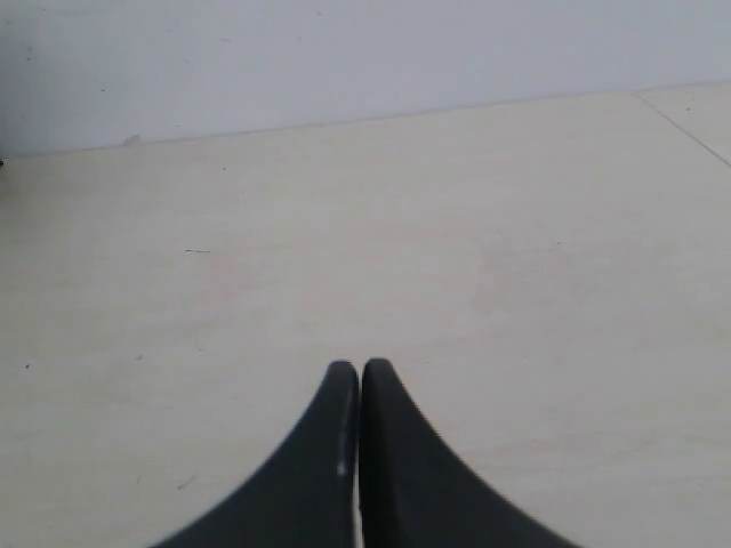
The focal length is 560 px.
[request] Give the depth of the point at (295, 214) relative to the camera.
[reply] Depth: 50.8 centimetres.
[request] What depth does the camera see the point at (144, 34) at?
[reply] 59.3 centimetres or so.
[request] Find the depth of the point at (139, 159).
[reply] About 63.3 centimetres.
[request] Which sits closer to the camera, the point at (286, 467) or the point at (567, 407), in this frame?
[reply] It's the point at (286, 467).
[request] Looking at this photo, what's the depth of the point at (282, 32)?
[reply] About 60.0 centimetres from the camera.
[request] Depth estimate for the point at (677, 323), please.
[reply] 35.6 centimetres.
